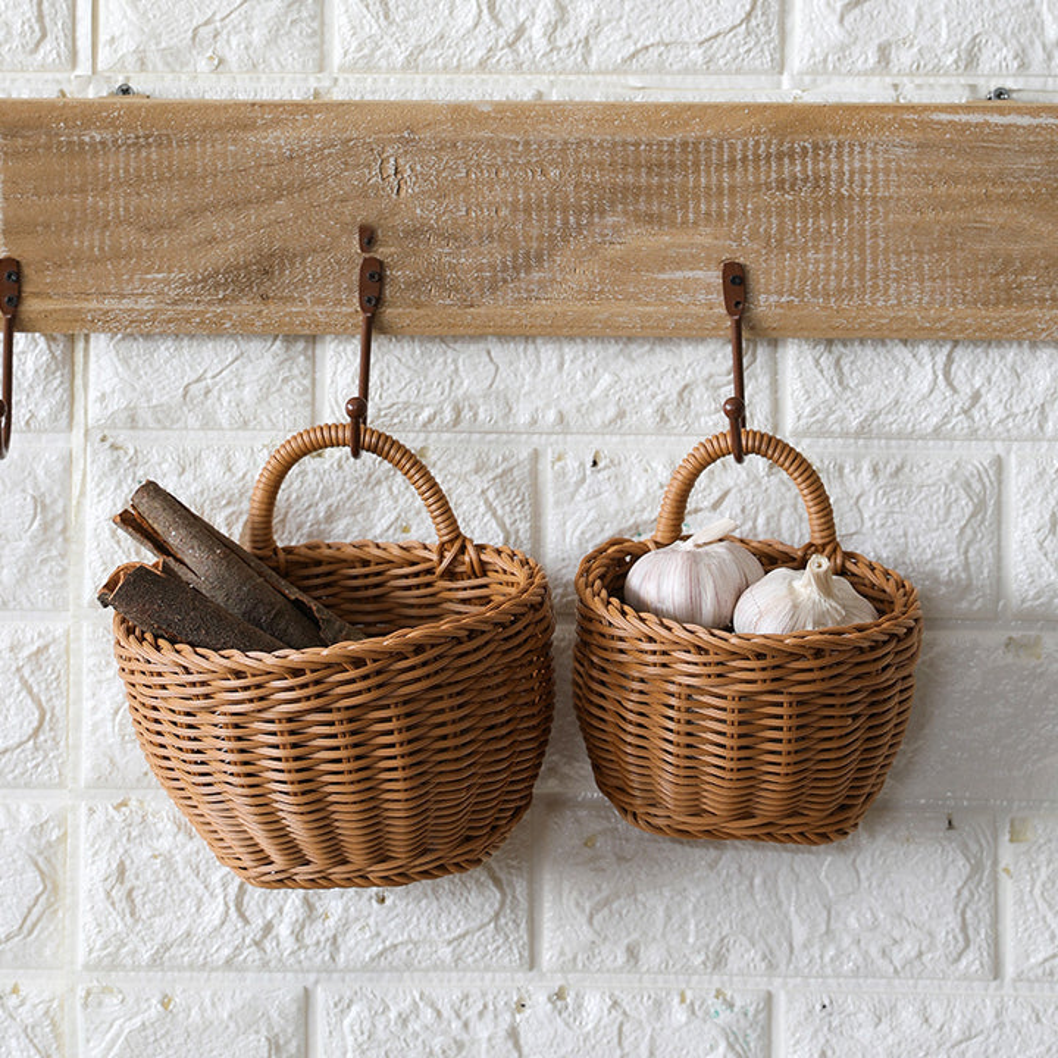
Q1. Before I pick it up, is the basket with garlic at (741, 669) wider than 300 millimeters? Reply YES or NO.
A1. NO

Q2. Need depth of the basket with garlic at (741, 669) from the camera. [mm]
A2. 673

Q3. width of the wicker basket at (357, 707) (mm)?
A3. 174

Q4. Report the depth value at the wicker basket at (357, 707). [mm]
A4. 658

